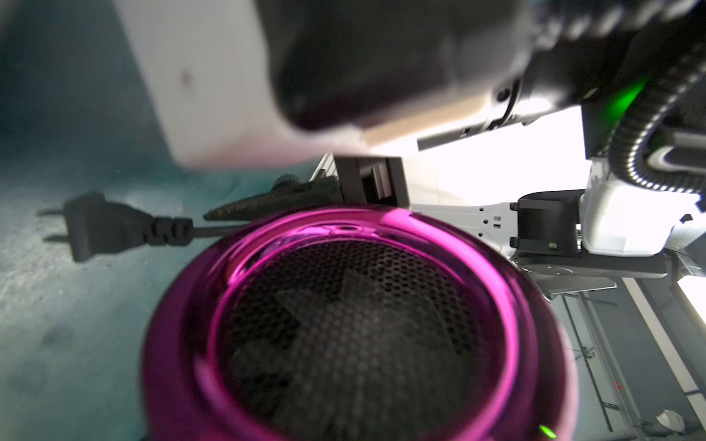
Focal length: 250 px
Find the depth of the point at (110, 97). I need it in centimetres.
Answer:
15.3 centimeters
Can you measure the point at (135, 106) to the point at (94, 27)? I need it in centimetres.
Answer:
4.2 centimeters
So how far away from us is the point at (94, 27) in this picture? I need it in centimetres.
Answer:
14.1 centimeters
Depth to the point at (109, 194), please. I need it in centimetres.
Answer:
15.9 centimeters
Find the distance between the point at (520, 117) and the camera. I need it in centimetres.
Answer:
12.0 centimeters
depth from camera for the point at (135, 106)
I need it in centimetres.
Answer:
16.8 centimeters
